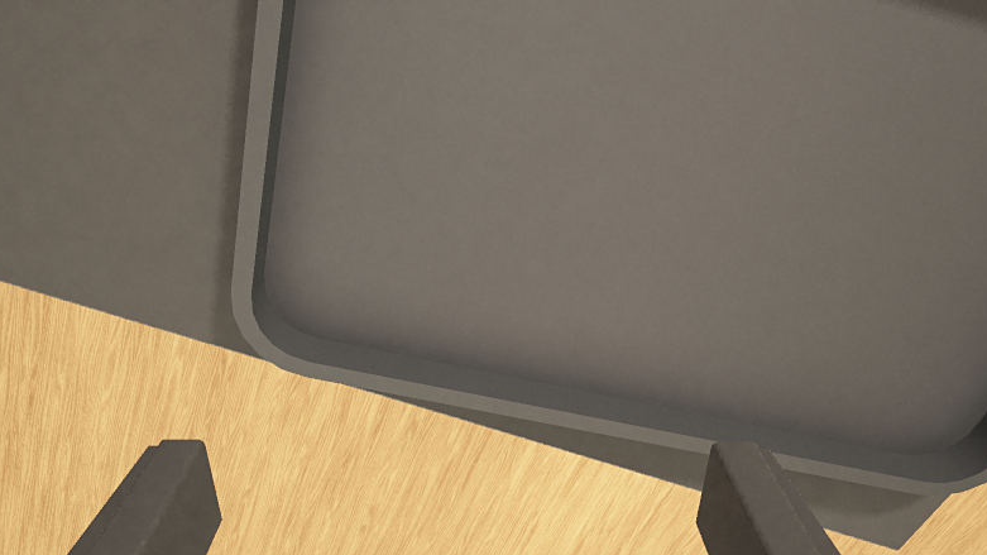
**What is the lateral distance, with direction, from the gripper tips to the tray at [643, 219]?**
Right 55 mm.

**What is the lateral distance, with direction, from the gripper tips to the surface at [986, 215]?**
Right 161 mm.

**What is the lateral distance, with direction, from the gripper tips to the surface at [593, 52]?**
Right 35 mm.

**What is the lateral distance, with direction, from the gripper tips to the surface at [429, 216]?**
Left 12 mm.

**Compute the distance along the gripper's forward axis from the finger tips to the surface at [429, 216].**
120 mm.

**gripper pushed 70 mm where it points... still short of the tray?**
Yes.

